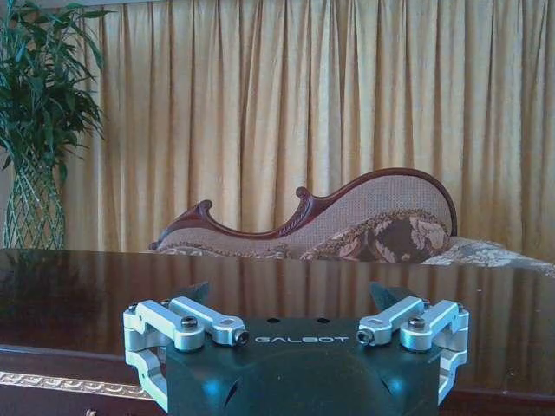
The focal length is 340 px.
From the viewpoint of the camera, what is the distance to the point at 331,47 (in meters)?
2.33

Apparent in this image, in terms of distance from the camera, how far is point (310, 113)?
2381 millimetres

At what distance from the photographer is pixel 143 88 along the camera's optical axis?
253.9cm

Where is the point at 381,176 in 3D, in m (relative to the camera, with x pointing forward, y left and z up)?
(1.822, -0.578, 0.182)

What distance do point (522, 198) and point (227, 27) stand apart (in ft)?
7.64

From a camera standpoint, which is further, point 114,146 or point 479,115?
point 114,146

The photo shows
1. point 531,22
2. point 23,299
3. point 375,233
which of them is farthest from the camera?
point 531,22

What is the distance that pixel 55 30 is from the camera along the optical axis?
6.403ft

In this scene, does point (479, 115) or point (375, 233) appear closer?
point (375, 233)

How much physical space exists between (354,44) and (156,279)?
2.31 m

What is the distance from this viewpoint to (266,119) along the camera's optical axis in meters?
2.44

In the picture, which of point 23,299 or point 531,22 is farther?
point 531,22

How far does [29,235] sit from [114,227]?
0.67 metres

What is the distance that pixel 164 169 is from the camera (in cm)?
256.0

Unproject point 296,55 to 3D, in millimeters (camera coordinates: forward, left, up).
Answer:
(2381, -159, 1088)

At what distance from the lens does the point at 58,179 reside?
2174 millimetres

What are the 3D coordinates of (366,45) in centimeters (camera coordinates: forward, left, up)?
(231.3, -63.6, 113.2)

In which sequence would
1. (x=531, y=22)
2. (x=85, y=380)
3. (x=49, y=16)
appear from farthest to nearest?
(x=531, y=22) > (x=49, y=16) > (x=85, y=380)

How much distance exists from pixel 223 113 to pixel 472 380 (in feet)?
7.94

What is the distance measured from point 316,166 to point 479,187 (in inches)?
43.85

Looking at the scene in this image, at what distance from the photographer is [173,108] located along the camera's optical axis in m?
2.52

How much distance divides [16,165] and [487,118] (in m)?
2.92

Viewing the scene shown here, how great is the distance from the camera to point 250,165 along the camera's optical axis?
2.49 meters
